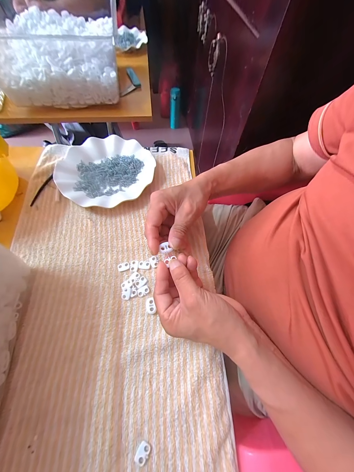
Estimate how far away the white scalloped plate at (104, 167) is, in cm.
36.9
